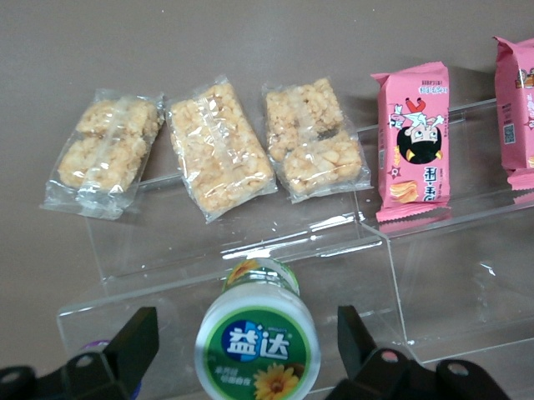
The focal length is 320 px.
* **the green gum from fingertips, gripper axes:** Right 4 millimetres, down 4 millimetres, back 21 millimetres
